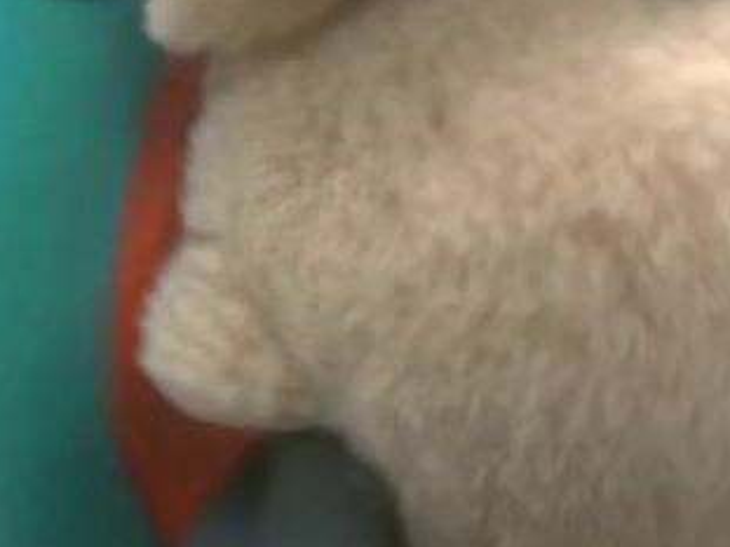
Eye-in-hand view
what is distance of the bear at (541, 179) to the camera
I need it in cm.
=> approx. 6.2 centimeters
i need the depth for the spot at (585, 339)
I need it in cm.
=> approx. 6.1 centimeters
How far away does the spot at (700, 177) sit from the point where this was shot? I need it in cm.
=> approx. 6.0 centimeters
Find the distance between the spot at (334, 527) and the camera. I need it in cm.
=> approx. 6.8 centimeters
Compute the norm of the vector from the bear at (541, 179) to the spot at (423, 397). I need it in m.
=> approx. 0.017 meters
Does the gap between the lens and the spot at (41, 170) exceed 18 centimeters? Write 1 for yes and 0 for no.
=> 0
